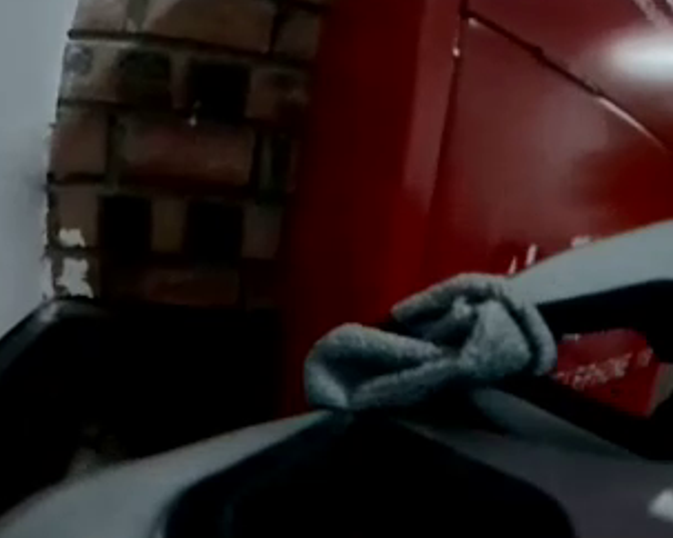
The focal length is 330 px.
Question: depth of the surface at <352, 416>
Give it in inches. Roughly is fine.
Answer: 4 inches

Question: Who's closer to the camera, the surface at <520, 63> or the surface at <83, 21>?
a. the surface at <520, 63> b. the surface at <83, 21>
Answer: a. the surface at <520, 63>

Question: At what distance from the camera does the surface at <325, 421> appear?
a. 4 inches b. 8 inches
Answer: a. 4 inches

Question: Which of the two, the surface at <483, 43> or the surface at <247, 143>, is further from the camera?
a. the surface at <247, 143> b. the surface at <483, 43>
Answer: a. the surface at <247, 143>

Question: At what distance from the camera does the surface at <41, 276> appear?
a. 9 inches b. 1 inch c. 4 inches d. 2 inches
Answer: a. 9 inches

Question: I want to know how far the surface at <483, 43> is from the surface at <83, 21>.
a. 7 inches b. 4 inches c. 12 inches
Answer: c. 12 inches

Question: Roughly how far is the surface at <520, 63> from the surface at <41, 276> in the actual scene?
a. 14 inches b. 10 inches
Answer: a. 14 inches

